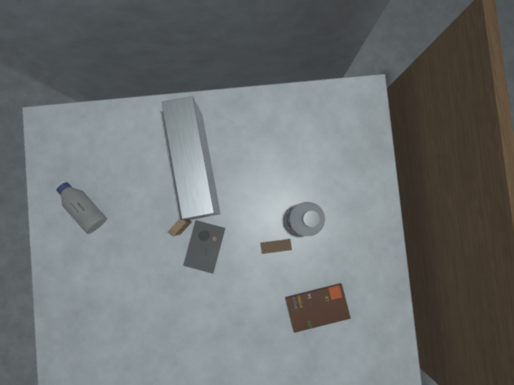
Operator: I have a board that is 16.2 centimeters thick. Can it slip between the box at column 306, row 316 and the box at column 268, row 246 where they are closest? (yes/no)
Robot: no
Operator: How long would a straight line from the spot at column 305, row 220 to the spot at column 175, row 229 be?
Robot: 28.1 centimeters
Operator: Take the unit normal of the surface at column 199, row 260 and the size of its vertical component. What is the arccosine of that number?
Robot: 0 deg
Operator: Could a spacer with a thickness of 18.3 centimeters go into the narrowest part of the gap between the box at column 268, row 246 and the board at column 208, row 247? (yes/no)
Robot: no
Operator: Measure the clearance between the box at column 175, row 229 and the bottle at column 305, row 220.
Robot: 21.4 centimeters
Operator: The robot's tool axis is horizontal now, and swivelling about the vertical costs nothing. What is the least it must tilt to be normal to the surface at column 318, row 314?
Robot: 90 deg
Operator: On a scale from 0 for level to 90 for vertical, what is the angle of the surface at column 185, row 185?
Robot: 0 deg
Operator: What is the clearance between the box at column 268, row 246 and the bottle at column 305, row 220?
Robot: 1.6 centimeters
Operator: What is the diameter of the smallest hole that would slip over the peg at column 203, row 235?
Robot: 2.2 centimeters
